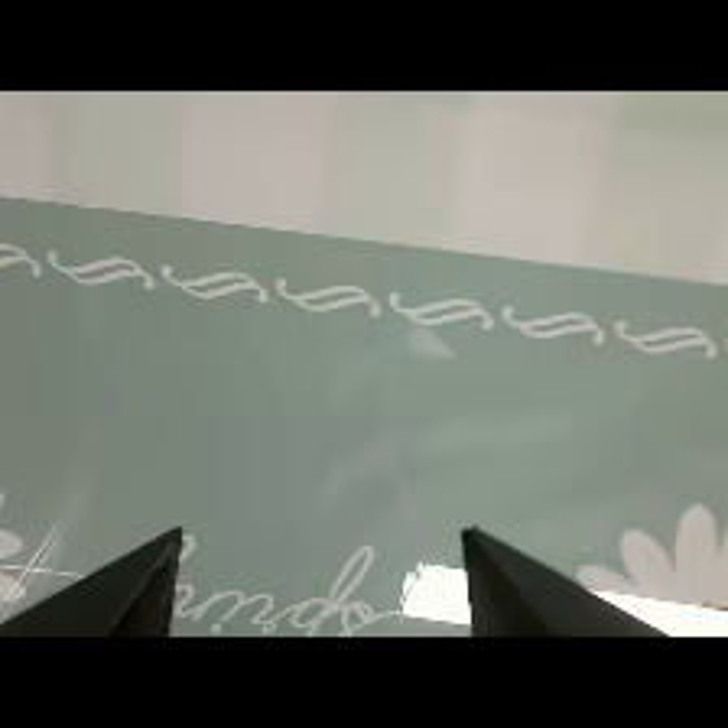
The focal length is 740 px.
Depth estimate for the spot at pixel <271, 238>, please. A rough figure will do. Tell me briefly.
I'd estimate 24 cm.

How far is the spot at pixel <147, 157> from where the picture was taken? A rough figure will do. Tell me briefly.
It's roughly 23 cm from the lens.

Depth of the spot at pixel <242, 212> from the viewer? A rough figure will do. Tell me briefly.
It's roughly 24 cm from the lens.

What's the distance between the spot at pixel <271, 238> and the spot at pixel <381, 417>? A rough figure will do. Tell me briefly.
About 8 cm apart.

What's the distance to the spot at pixel <726, 511> from the camera position? A rough figure will do. Tell me briefly.
Somewhere near 28 cm.

